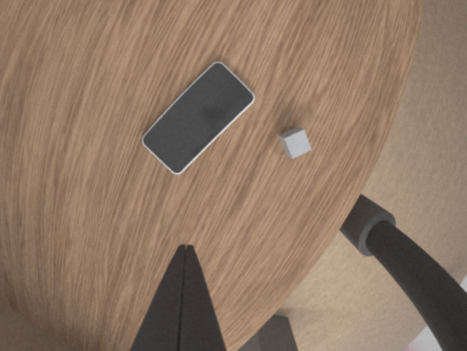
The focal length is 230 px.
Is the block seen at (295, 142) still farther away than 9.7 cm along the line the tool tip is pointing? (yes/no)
yes
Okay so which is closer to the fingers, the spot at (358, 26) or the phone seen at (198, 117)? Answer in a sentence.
That would be the phone seen at (198, 117).
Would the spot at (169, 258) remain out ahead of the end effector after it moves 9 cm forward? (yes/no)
yes
